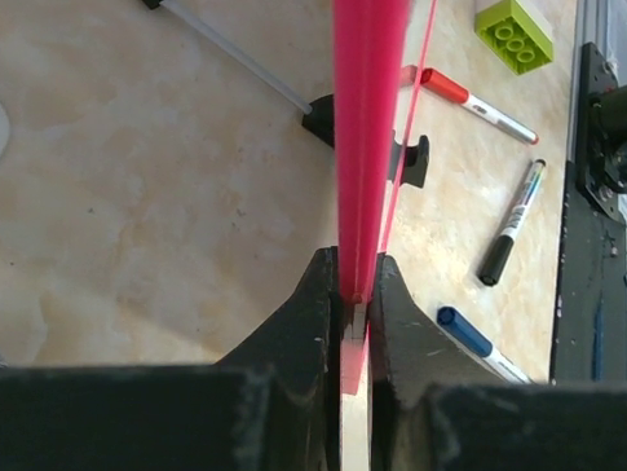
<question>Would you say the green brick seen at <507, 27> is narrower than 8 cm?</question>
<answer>Yes</answer>
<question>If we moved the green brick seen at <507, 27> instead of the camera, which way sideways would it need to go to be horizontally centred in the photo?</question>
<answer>left</answer>
